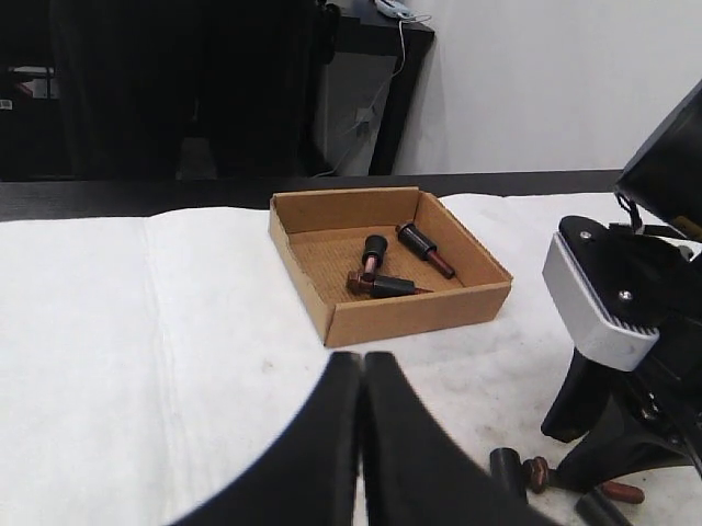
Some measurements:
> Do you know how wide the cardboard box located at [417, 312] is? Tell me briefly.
To fit around the cardboard box located at [417, 312], the fingers should spread 6.6 in.
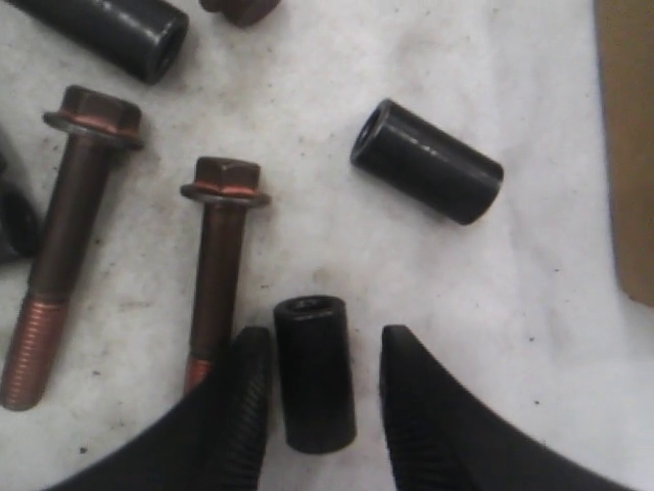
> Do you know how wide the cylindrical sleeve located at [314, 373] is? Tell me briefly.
To fit around the cylindrical sleeve located at [314, 373], the fingers should spread 0.7 in.
